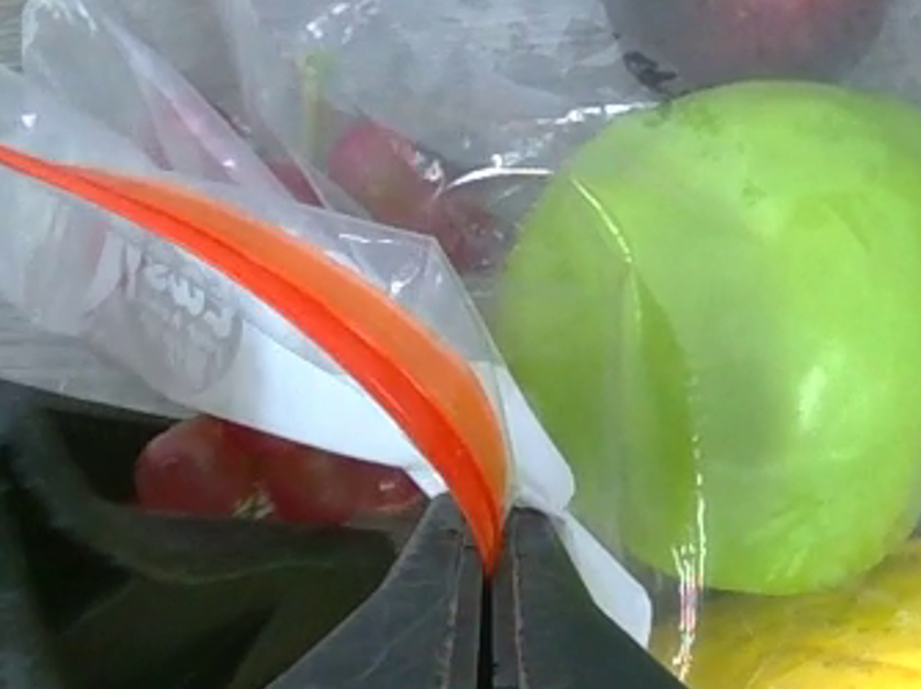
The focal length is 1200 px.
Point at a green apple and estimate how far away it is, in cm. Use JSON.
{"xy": [751, 285], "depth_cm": 15.8}
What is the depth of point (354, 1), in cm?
24.5
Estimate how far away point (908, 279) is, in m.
0.156
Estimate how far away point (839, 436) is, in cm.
15.4
